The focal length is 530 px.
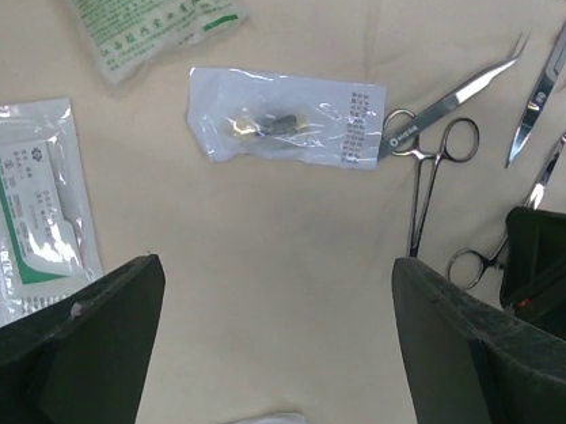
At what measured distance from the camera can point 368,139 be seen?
31.5 centimetres

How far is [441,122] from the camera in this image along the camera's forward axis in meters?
0.32

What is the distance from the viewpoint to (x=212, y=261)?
0.32m

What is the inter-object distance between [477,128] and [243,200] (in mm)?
151

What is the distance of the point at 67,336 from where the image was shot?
3.61 inches

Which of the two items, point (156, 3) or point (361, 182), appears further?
point (361, 182)

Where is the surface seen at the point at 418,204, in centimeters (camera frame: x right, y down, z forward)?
(8.5, -0.5, 33.0)

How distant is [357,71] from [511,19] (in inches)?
3.95

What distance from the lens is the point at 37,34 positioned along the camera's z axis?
0.29 metres

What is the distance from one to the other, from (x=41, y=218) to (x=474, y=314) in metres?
0.27

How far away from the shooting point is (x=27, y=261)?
1.007 ft

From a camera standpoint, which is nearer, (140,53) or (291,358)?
(140,53)

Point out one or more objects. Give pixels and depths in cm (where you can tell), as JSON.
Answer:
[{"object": "suture packet", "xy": [29, 201], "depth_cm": 30.1}, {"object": "small clear packet", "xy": [287, 118]}]

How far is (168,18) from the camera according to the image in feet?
0.90

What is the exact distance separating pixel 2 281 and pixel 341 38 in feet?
0.79

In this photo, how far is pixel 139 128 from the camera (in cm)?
30.4

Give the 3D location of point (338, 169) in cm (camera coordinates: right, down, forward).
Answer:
(3.4, -2.6, 32.0)

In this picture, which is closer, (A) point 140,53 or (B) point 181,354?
(A) point 140,53
